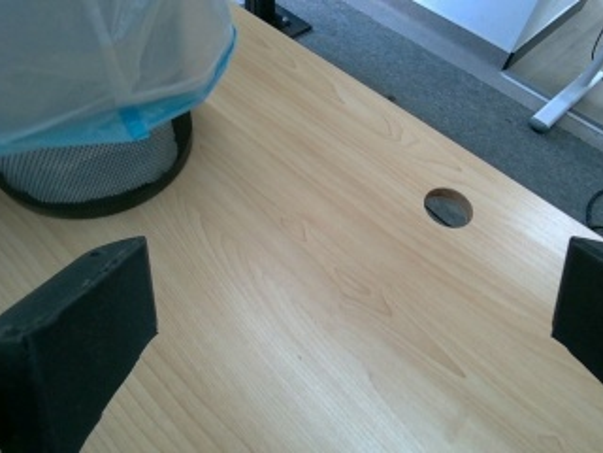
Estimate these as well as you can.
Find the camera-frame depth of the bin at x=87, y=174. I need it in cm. 33.5 centimetres
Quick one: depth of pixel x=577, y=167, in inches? 52.1 inches
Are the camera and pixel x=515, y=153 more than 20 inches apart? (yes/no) yes
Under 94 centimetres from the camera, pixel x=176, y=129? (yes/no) yes
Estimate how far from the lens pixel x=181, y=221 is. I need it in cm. 37.6 centimetres
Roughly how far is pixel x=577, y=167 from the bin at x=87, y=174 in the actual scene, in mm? 1483 millimetres
